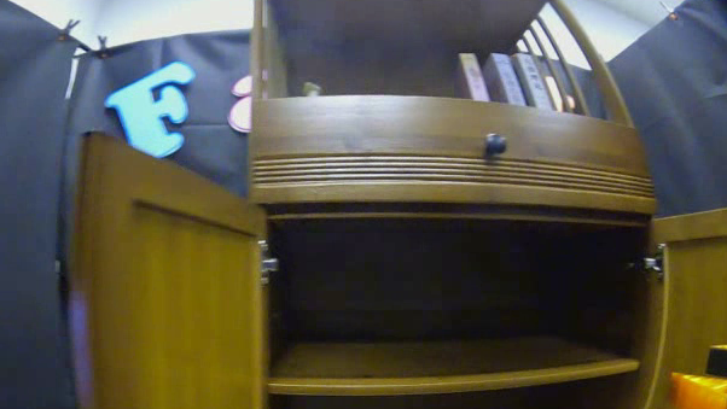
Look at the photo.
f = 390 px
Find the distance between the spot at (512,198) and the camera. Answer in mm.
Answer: I'd say 423 millimetres.
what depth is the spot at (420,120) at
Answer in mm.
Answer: The spot at (420,120) sits about 444 millimetres away.
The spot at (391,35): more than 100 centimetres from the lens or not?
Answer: No.
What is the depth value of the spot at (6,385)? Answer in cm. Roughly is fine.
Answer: Around 43 centimetres.
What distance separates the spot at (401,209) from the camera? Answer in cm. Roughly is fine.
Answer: I'd say 42 centimetres.
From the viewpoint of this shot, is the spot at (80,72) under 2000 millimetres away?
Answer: Yes.
